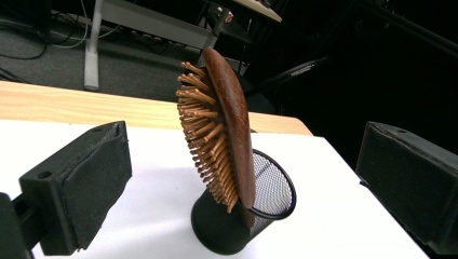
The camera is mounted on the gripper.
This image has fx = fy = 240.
please estimate depth for the wooden hairbrush near [212, 104]
A: 77 mm B: 138 mm
B

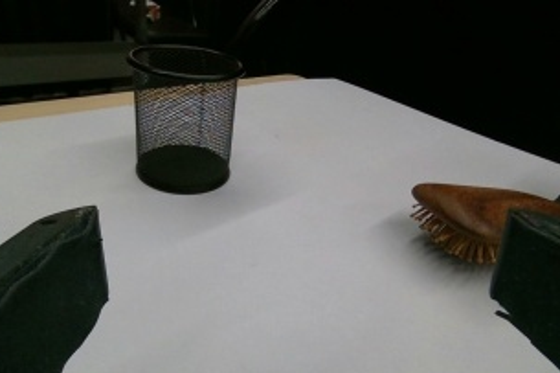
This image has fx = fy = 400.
please estimate depth for the cup near [186, 76]
A: 273 mm B: 185 mm
A

